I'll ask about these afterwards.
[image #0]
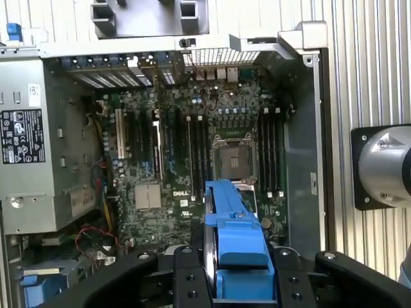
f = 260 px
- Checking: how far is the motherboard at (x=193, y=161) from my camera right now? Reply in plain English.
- It's roughly 45.7 cm from the lens.
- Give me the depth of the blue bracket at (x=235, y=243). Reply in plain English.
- 10.3 cm from the camera.
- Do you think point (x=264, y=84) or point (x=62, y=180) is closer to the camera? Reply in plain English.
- Point (x=62, y=180), I think.
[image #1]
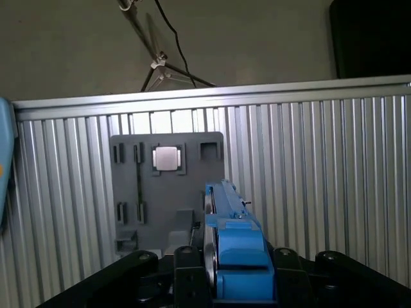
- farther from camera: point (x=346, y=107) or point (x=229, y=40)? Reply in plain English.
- It's point (x=229, y=40).
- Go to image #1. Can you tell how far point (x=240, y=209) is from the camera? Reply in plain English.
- Roughly 15.3 cm from the viewpoint.
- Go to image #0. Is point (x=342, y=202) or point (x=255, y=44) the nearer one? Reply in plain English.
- Closer: point (x=255, y=44)
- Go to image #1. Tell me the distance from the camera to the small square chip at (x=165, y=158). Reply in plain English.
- Somewhere near 45.1 cm.
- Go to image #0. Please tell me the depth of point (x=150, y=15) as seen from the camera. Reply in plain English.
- Estimated at 45.4 cm.
